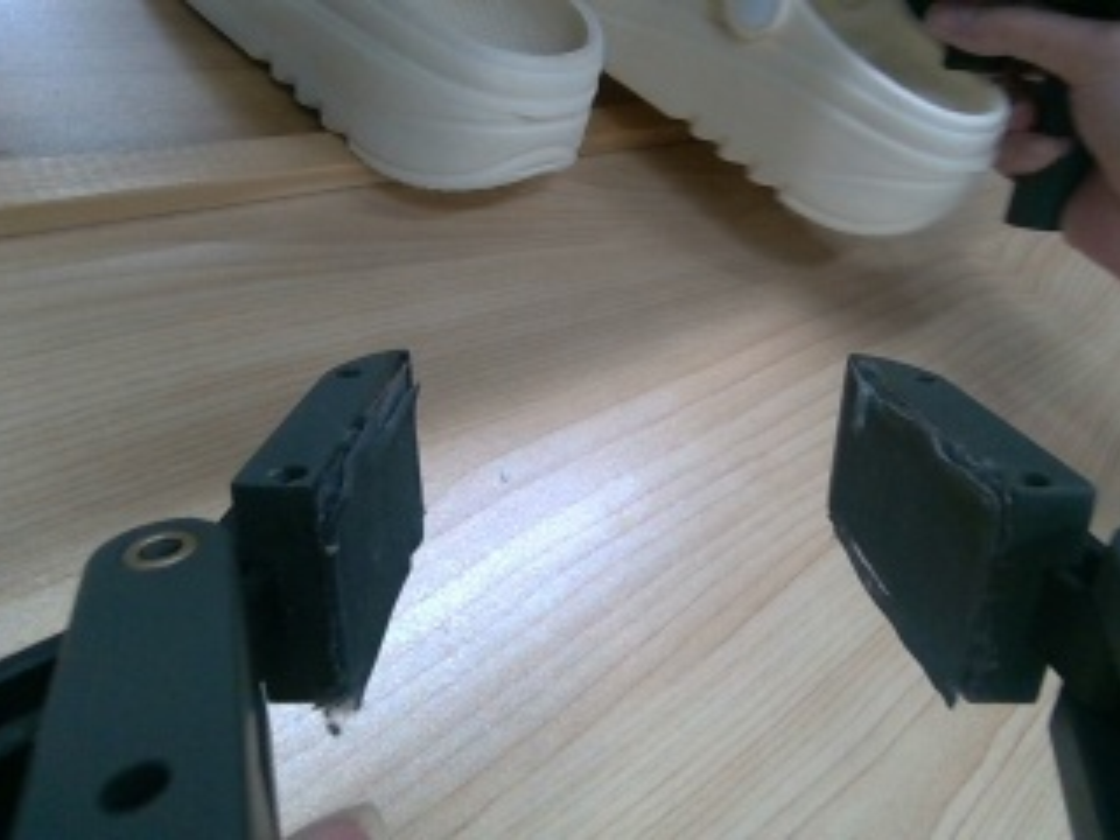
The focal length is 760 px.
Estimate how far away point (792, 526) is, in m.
0.235
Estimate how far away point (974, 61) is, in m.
0.287
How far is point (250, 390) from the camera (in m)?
0.200
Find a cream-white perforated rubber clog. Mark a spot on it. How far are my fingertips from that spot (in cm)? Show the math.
Where the fingertips would meet: at (614, 387), depth ≈ 10.8 cm
Cream-white perforated rubber clog: at (806, 82), depth ≈ 26.2 cm
Ahead = object depth - fingertip depth = 26.2 - 10.8 = 15.4 cm
Right of the fingertips ≈ 7.3 cm
Down from the fingertips ≈ -11.2 cm
Total distance = √(ahead² + right² + down²) = √(15.4² + 7.3² + (-11.2)²) = 20.4 cm
